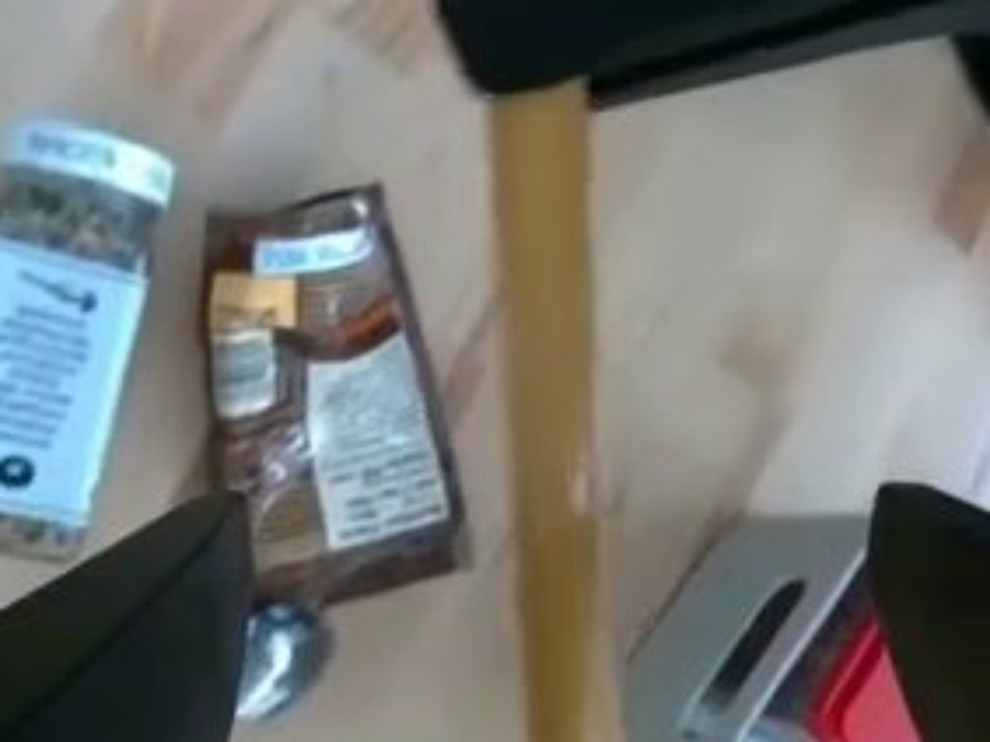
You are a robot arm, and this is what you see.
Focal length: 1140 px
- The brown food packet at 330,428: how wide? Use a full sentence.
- To grasp the brown food packet at 330,428, the gripper must open about 6.8 cm.
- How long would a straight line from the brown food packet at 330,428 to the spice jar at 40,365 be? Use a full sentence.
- The spice jar at 40,365 lies at a distance from the brown food packet at 330,428 of about 8.9 cm.
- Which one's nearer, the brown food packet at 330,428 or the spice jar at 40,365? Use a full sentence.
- Looking at the brown food packet at 330,428 and the spice jar at 40,365, what sits nearer the lens is the spice jar.
